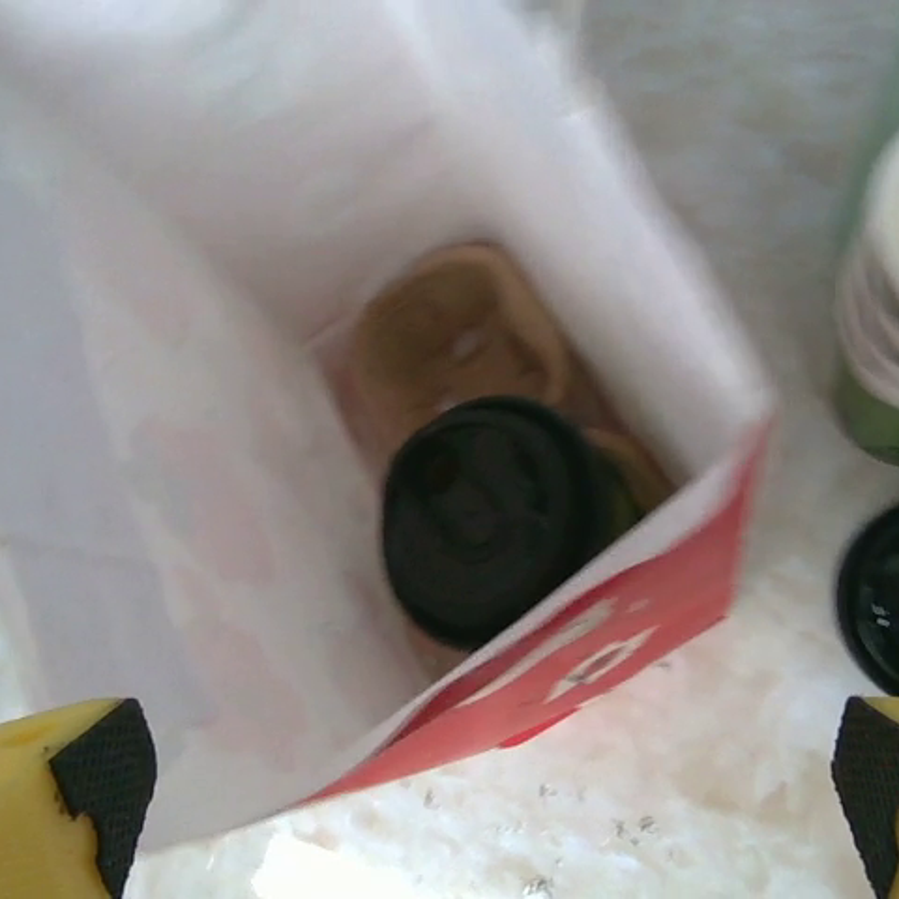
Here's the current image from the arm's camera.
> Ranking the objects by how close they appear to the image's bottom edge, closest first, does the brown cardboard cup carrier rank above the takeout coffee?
no
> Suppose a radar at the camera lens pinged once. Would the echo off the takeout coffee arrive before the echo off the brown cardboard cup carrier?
yes
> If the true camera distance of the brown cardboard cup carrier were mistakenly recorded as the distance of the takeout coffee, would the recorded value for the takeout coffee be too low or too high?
too high
